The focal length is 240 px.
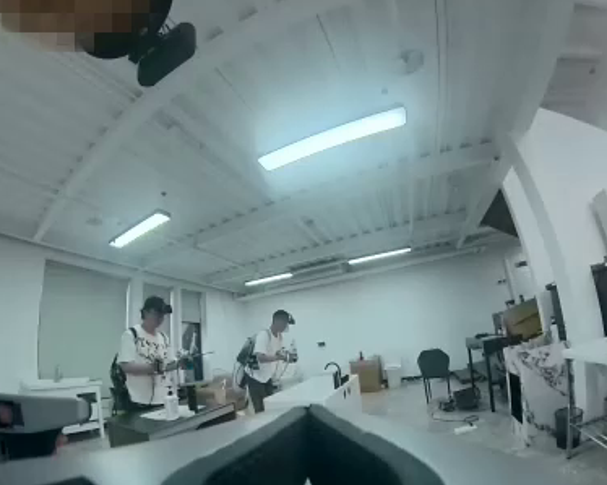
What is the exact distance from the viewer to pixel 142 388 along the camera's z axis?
4.605 ft

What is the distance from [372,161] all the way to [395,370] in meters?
3.894

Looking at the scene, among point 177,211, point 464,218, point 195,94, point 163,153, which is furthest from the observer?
point 464,218

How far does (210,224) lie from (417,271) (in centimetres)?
407.6

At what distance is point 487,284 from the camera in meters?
4.315

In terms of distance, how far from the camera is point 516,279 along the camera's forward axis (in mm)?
4063

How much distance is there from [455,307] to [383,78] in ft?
14.600

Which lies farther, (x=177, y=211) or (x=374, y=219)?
(x=374, y=219)

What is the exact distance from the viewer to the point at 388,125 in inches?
67.66

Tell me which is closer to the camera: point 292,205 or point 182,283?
point 292,205

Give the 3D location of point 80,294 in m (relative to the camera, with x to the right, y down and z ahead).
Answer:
(-3.502, 0.656, 2.994)

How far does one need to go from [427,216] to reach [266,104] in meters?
3.271

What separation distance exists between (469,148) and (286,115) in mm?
2013

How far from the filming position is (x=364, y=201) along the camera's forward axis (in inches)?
134.91

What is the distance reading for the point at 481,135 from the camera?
226.0 cm

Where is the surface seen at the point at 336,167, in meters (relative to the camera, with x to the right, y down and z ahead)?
(0.362, -0.831, 2.699)

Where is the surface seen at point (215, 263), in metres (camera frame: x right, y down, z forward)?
(-1.675, 0.368, 4.478)

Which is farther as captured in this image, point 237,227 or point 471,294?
point 471,294

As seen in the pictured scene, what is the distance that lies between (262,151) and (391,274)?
3.791 meters

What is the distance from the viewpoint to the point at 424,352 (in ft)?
9.585

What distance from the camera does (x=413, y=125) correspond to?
2.178m

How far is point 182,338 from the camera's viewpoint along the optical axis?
14.167 feet

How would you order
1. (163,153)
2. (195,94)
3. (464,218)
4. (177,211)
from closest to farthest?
(195,94) → (163,153) → (177,211) → (464,218)
